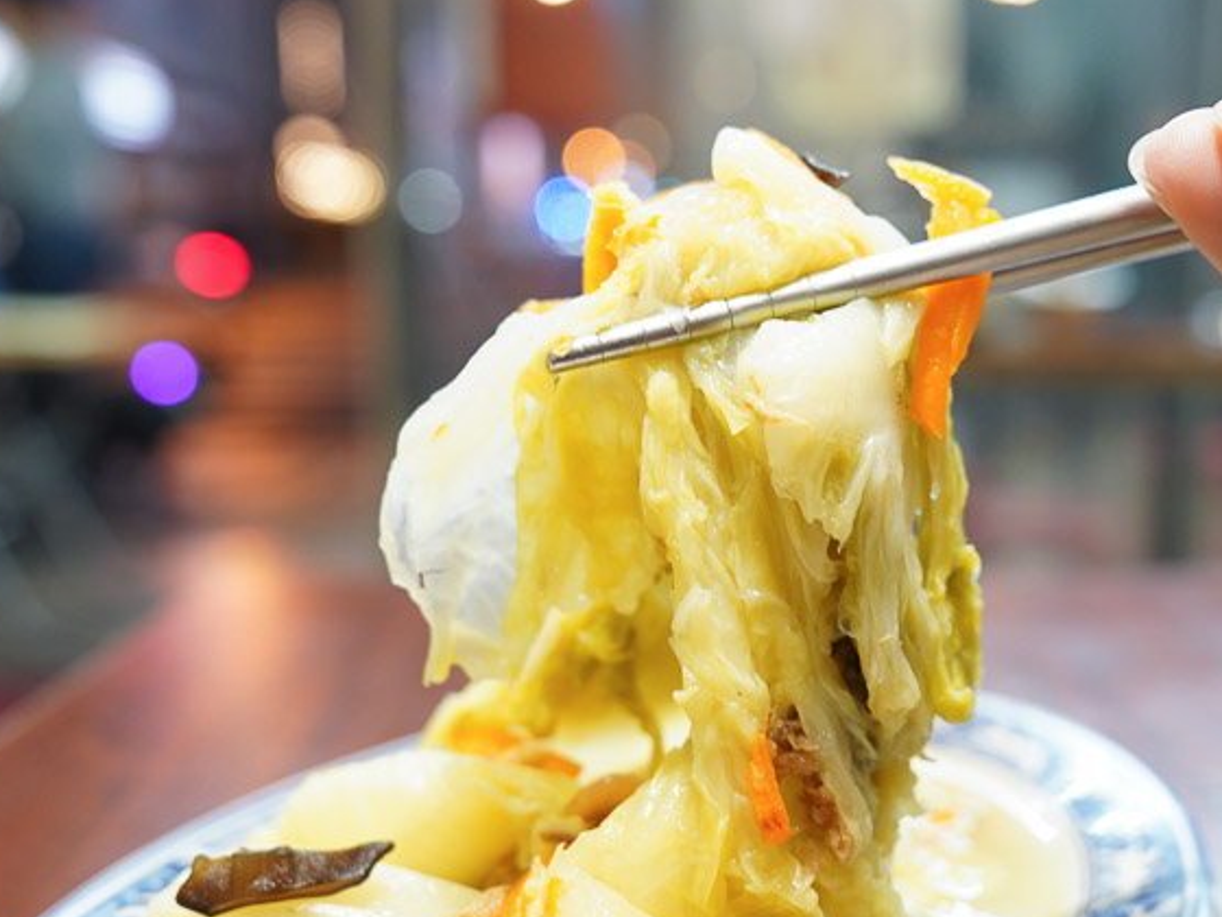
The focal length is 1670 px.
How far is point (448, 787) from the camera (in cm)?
27.6
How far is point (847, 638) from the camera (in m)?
0.257
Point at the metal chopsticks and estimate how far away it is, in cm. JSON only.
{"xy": [1144, 228], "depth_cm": 24.5}
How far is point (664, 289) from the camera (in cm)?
24.5
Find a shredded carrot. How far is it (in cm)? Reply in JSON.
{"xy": [945, 295], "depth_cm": 24.7}
